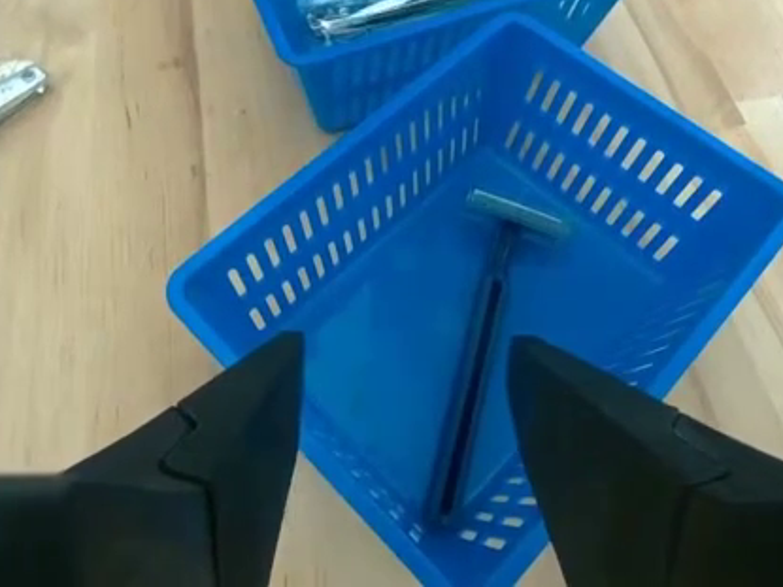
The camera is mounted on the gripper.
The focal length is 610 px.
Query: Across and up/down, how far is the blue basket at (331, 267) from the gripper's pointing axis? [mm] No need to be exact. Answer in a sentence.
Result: Move 21 mm left and 26 mm down.
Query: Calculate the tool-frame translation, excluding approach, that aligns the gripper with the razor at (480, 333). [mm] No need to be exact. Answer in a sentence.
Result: You'd move 30 mm right and 45 mm down.
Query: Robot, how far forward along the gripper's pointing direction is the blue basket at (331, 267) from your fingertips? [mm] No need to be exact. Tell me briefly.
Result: 105 mm along the approach axis.
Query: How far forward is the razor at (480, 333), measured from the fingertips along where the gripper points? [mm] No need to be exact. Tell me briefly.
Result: Roughly 91 mm.
